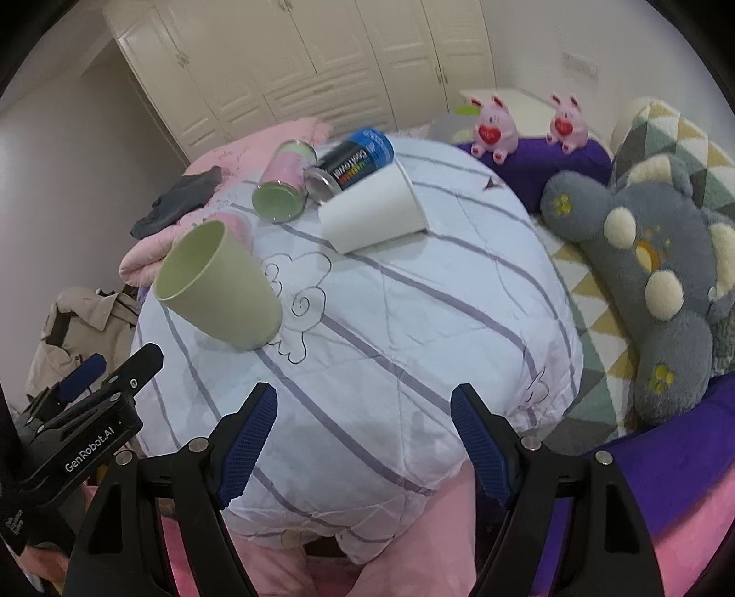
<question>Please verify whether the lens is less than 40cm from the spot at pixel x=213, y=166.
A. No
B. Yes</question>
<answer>A</answer>
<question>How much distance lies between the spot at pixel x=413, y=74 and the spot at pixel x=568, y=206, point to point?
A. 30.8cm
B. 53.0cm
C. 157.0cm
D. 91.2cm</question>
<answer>C</answer>
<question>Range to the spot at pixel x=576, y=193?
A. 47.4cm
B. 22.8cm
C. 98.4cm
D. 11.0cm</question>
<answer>A</answer>
